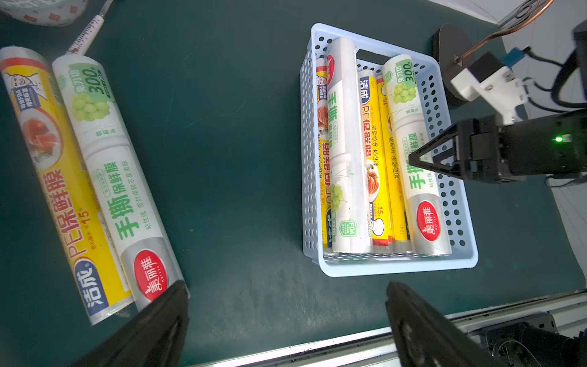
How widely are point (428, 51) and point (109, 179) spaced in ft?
2.21

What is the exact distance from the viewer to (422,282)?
36.0 cm

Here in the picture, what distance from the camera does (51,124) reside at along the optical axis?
226mm

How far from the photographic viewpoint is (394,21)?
495mm

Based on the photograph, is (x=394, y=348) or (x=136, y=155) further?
(x=394, y=348)

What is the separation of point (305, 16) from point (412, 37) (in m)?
0.28

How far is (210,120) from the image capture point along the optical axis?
0.32m

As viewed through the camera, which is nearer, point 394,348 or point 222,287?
point 222,287

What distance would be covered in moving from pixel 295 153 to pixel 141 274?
9.75 inches

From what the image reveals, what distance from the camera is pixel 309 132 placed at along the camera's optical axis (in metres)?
0.30

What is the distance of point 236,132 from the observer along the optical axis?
323 mm

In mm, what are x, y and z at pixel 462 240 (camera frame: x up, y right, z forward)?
(-87, 263, 316)

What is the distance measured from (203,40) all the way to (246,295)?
37.8cm

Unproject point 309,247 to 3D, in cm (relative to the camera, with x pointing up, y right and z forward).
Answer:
(-8.8, 2.5, 28.5)

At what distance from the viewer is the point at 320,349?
0.29 m

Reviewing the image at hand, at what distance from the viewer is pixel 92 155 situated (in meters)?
0.22

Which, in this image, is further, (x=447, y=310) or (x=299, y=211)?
(x=447, y=310)
